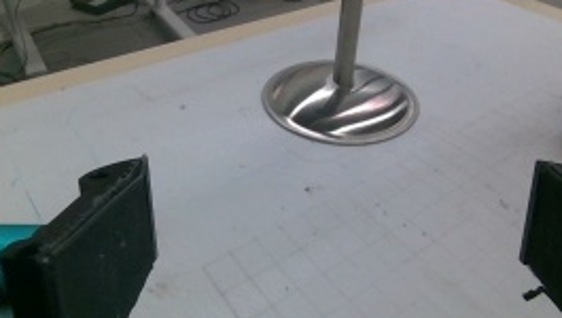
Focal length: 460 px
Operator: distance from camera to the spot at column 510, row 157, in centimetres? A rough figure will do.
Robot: Approximately 38 cm.
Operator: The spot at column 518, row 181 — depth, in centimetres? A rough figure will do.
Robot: Roughly 36 cm.
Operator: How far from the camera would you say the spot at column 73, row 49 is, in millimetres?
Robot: 1871 mm from the camera.
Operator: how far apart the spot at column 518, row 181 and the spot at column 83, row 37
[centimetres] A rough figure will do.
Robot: 197 cm or so.
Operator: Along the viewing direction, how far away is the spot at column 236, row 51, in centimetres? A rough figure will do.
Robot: Close to 52 cm.
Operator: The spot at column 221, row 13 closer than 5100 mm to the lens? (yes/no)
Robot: Yes
